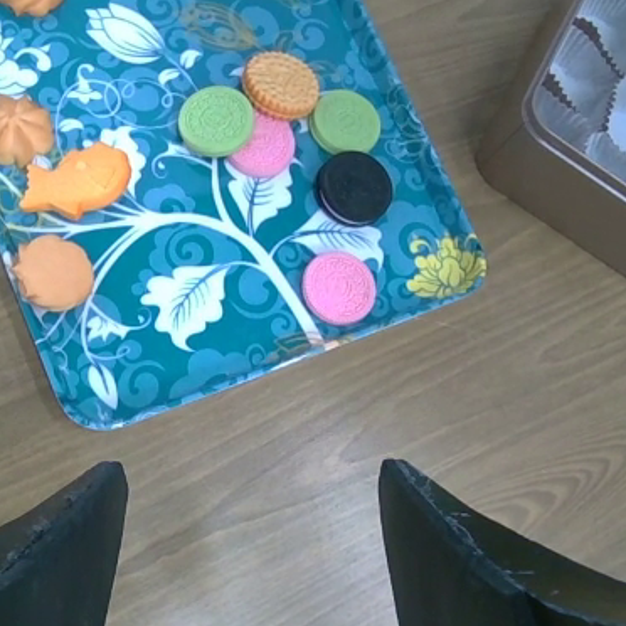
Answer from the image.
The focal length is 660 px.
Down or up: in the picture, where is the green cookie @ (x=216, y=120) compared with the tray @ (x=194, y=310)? up
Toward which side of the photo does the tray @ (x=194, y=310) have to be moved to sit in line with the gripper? right
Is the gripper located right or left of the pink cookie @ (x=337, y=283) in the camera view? left
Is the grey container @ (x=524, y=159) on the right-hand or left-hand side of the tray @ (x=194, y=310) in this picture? right
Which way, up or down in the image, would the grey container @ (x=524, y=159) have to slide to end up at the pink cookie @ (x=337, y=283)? down
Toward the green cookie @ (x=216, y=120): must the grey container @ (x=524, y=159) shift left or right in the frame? left
